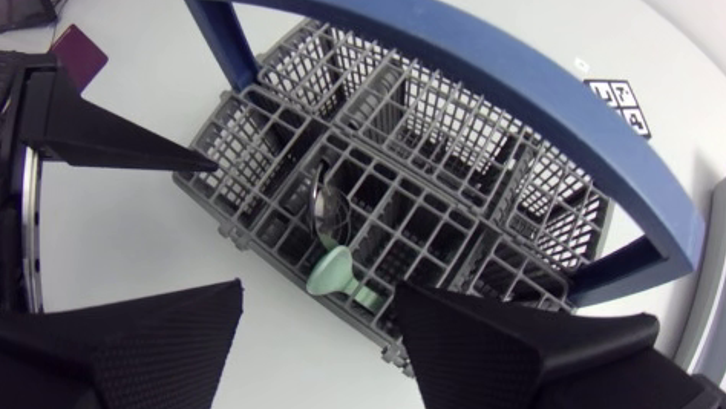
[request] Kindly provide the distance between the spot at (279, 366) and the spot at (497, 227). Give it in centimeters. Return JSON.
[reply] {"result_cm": 20.2}
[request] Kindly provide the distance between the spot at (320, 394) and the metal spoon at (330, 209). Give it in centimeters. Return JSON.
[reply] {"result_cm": 17.8}
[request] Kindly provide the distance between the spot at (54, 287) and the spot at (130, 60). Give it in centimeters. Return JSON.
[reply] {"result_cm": 31.8}
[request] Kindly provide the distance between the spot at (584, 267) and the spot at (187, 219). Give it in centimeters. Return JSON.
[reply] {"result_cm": 31.1}
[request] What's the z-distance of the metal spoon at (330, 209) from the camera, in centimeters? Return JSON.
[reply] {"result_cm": 15.1}
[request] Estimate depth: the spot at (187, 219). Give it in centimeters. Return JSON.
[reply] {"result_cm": 29.6}
